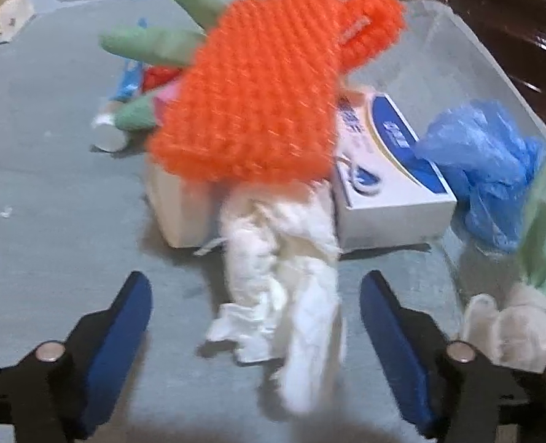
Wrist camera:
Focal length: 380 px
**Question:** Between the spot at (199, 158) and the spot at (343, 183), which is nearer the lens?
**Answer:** the spot at (199, 158)

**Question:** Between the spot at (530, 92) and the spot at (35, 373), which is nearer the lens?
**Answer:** the spot at (35, 373)

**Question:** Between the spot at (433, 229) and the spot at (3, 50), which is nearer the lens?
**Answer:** the spot at (433, 229)

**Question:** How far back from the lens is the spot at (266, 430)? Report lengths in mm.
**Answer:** roughly 132 mm

